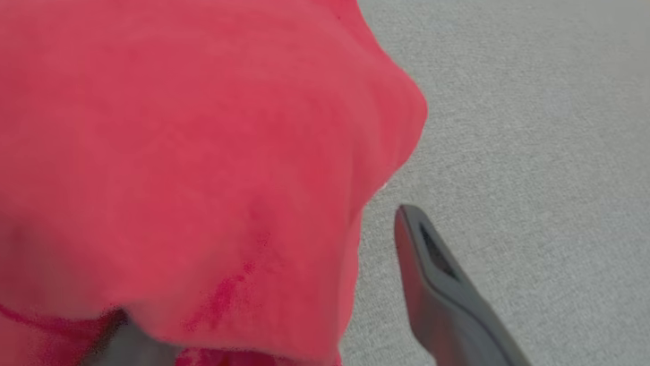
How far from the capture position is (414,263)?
8.9 centimetres

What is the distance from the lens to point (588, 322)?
0.783ft

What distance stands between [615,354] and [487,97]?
17.0 centimetres

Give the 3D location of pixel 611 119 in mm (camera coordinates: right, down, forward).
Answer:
(224, -50, 345)

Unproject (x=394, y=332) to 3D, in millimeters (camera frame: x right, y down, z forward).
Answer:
(30, 66, 193)

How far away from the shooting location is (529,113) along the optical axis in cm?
30.5

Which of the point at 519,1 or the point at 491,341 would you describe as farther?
the point at 519,1

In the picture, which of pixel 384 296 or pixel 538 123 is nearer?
pixel 384 296

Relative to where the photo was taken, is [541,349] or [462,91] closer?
[541,349]

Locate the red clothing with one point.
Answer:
[99, 100]

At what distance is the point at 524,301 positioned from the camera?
22.8 cm

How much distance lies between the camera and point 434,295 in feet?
0.27

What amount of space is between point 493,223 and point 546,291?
45mm

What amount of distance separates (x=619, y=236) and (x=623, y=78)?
0.582 ft

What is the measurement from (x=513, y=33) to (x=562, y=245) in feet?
0.57

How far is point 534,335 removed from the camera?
0.22m

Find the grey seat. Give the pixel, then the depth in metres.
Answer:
[593, 143], 0.320 metres

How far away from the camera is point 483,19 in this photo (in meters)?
0.33

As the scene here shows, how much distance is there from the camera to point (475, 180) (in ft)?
0.84
